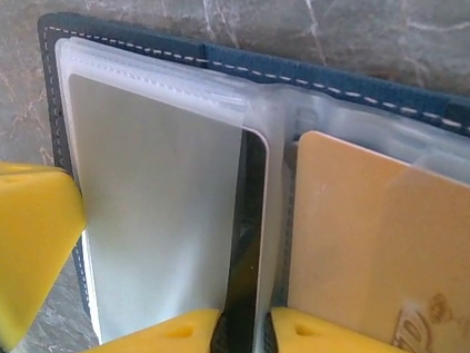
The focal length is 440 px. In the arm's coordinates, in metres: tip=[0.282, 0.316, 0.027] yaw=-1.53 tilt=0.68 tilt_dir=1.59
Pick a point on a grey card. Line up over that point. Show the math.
Grey card: at (162, 202)
Spot straight below the gripper: (245, 327)
Error right in the picture ≈ -0.023 m
Error up in the picture ≈ 0.023 m
Picture right, in the arm's axes = (cos(yaw), sin(yaw)) = (cos(-1.53), sin(-1.53)) = (0.041, -0.999)
Picture up, in the arm's axes = (-sin(yaw), cos(yaw)) = (0.999, 0.041)
Move = error right * picture right + error up * picture up = -0.023 * (0.041, -0.999) + 0.023 * (0.999, 0.041) = (0.022, 0.024) m
Target = tip + move = (0.282, 0.316) + (0.022, 0.024) = (0.304, 0.340) m
Distance to move = sqrt(0.022^2 + 0.024^2) = 0.033 m
Lined up before the move (within 0.02 m)? 0.033 >= 0.02, so no
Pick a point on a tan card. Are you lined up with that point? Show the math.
Tan card: at (417, 256)
Spot straight below the gripper: (245, 327)
Error right in the picture ≈ 0.030 m
Error up in the picture ≈ 0.032 m
Picture right, in the arm's axes = (cos(yaw), sin(yaw)) = (cos(-1.53), sin(-1.53)) = (0.041, -0.999)
Picture up, in the arm's axes = (-sin(yaw), cos(yaw)) = (0.999, 0.041)
Move = error right * picture right + error up * picture up = 0.030 * (0.041, -0.999) + 0.032 * (0.999, 0.041) = (0.033, -0.029) m
Target = tip + move = (0.282, 0.316) + (0.033, -0.029) = (0.315, 0.287) m
Distance to move = sqrt(0.033^2 + (-0.029)^2) = 0.044 m
Lined up (within 0.02 m)? 0.044 >= 0.02, so no
